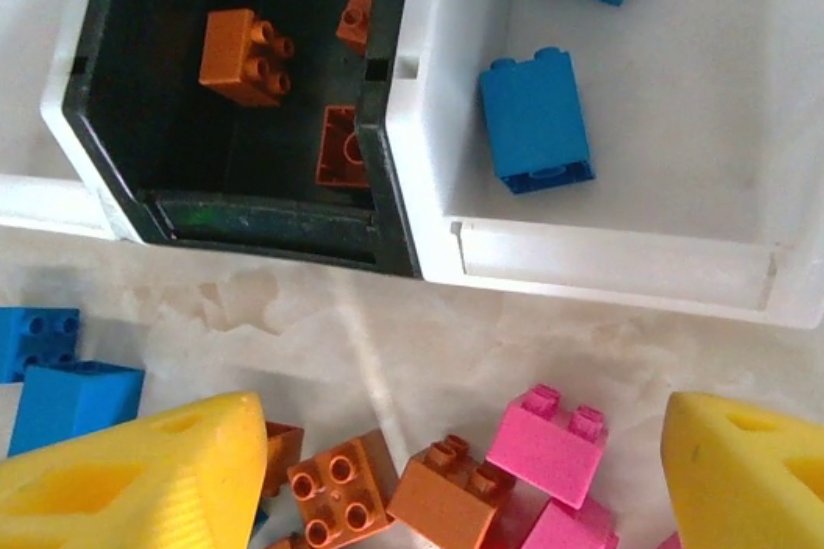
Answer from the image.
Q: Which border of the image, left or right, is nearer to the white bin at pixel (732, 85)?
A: right
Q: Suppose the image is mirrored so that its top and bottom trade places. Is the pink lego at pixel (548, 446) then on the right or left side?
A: right
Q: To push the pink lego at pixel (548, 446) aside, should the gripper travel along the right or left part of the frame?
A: right
